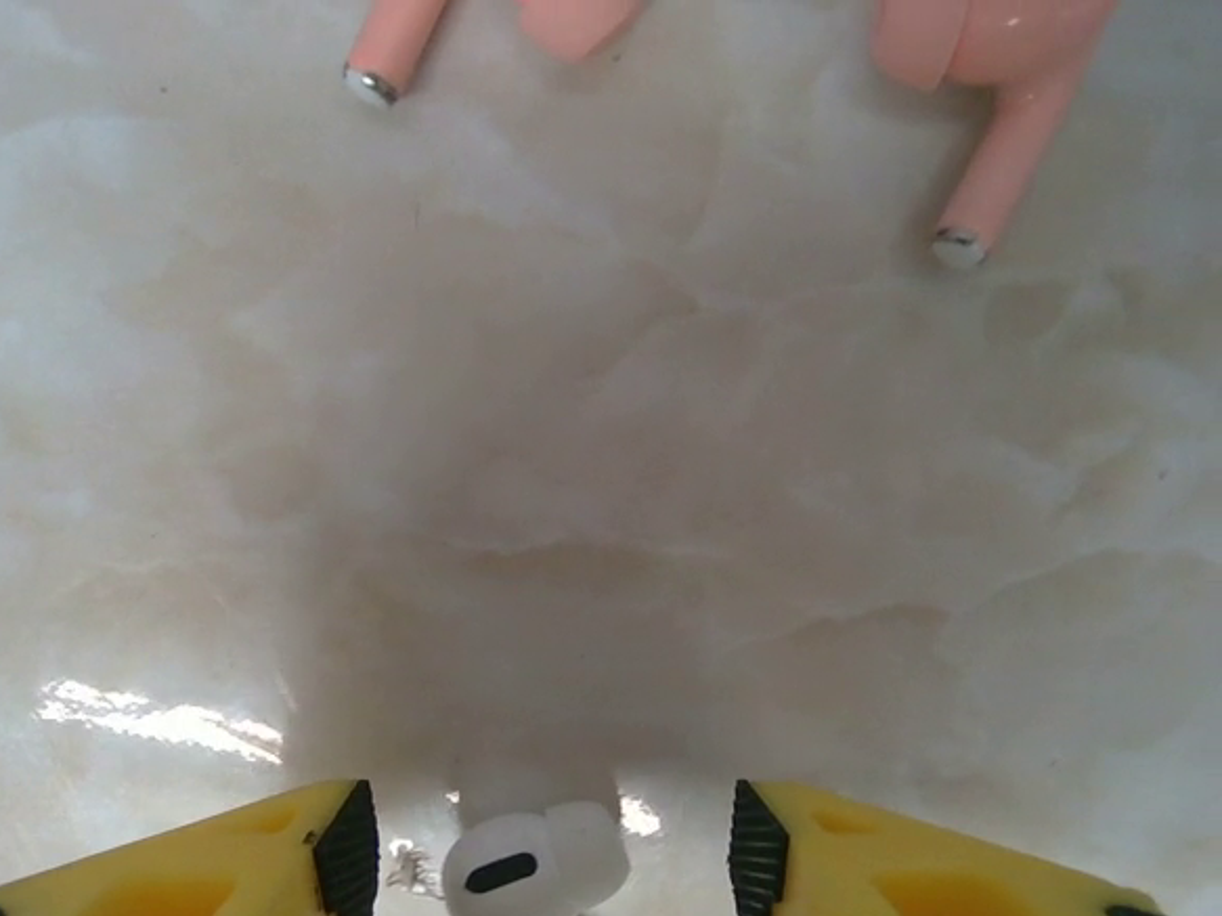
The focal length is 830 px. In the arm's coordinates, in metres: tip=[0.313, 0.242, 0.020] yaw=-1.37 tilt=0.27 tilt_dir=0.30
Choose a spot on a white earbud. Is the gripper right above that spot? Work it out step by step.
White earbud: at (533, 862)
Going straight down, the gripper lands at: (558, 796)
Gap right in the image ≈ -0.003 m
Gap up in the image ≈ -0.005 m
Image right, in the arm's axes = (cos(yaw), sin(yaw)) = (cos(-1.37), sin(-1.37)) = (0.199, -0.980)
Image up, in the arm's axes = (-sin(yaw), cos(yaw)) = (0.980, 0.199)
Move = gap right * image right + gap up * image up = -0.003 * (0.199, -0.980) + (-0.005) * (0.980, 0.199) = (-0.005, 0.002) m
Target = tip + move = (0.313, 0.242) + (-0.005, 0.002) = (0.308, 0.244) m
Distance to move = sqrt((-0.005)^2 + 0.002^2) = 0.005 m
Lined up (within 0.02 m)? 0.005 < 0.02, so yes
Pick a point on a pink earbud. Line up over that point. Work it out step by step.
Pink earbud: at (399, 45)
Going straight down, the gripper lands at: (558, 796)
Gap right in the image ≈ -0.016 m
Gap up in the image ≈ 0.084 m
Image right, in the arm's axes = (cos(yaw), sin(yaw)) = (cos(-1.37), sin(-1.37)) = (0.199, -0.980)
Image up, in the arm's axes = (-sin(yaw), cos(yaw)) = (0.980, 0.199)
Move = gap right * image right + gap up * image up = -0.016 * (0.199, -0.980) + 0.084 * (0.980, 0.199) = (0.079, 0.032) m
Target = tip + move = (0.313, 0.242) + (0.079, 0.032) = (0.392, 0.274) m
Distance to move = sqrt(0.079^2 + 0.032^2) = 0.085 m
Already lined up (within 0.02 m)? 0.085 >= 0.02, so no
